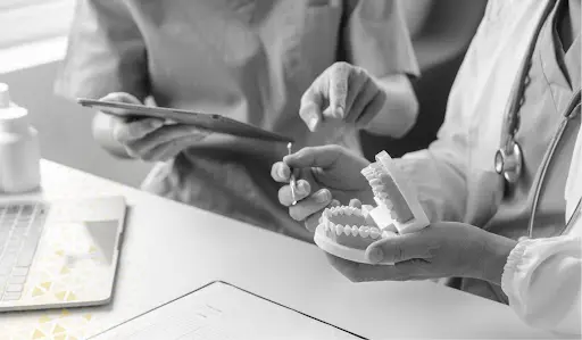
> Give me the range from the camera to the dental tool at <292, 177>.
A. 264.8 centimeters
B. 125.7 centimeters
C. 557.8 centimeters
B
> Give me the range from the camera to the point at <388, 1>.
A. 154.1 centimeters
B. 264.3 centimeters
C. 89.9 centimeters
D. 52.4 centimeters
A
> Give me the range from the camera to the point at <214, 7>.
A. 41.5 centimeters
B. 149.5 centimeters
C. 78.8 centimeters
B
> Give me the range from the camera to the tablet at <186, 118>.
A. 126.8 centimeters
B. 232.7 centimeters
A
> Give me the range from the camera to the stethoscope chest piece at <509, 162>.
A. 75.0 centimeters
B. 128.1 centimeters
B
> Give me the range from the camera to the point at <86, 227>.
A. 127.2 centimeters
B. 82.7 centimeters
A
